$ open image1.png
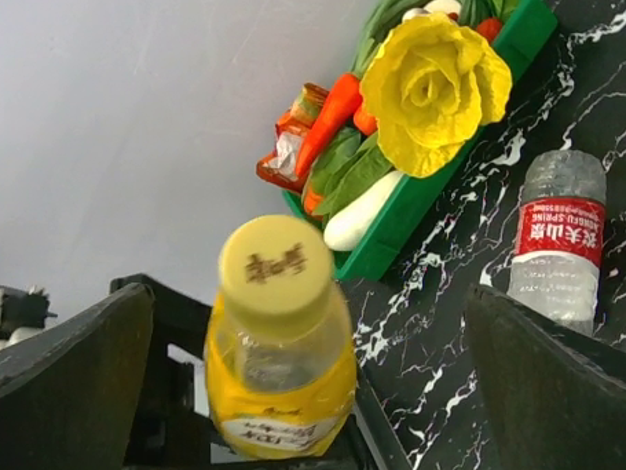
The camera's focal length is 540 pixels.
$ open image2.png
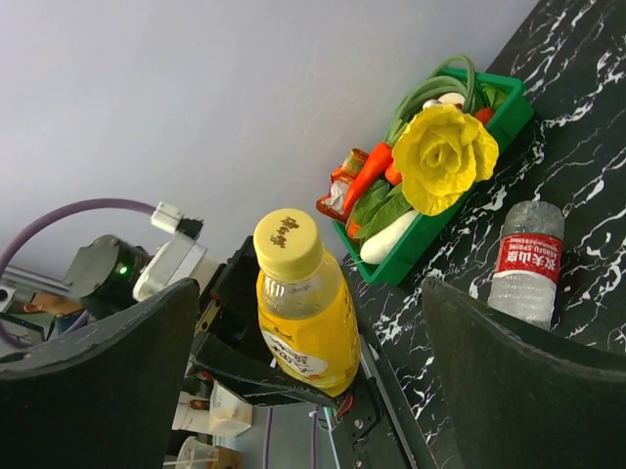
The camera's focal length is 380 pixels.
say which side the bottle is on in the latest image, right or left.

right

